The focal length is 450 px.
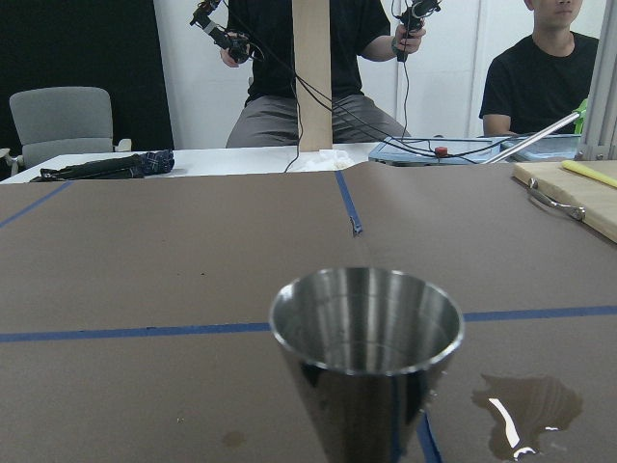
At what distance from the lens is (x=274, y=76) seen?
5.115 feet

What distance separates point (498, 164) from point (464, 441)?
1.788ft

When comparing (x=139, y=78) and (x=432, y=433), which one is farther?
(x=139, y=78)

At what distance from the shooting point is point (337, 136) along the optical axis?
1.548m

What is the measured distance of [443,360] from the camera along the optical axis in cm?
10.6

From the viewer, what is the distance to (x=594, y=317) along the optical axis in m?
0.308

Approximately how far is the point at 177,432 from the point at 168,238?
0.266 metres

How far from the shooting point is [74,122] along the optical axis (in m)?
2.181

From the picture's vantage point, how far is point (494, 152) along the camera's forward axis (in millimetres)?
1051

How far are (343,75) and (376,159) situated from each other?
2.069 feet

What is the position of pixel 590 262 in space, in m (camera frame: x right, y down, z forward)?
(0.239, 0.024, 0.380)

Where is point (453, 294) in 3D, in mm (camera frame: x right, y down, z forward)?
(111, 46, 343)

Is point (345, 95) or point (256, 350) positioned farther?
point (345, 95)

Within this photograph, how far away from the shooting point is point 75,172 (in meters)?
0.939

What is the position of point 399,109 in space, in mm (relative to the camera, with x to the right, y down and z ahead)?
(508, -699, 2516)

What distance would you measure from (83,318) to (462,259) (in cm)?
31.1

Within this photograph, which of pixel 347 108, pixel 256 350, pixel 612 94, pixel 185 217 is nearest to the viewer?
pixel 256 350

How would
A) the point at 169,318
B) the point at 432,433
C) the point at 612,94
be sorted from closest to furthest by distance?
the point at 432,433 < the point at 169,318 < the point at 612,94

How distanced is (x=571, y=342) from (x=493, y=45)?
2544mm

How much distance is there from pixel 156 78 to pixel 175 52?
0.183 meters

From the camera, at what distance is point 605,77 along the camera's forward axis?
2.017 feet

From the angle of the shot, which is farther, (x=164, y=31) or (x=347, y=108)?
(x=164, y=31)

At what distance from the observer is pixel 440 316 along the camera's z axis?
0.122 m
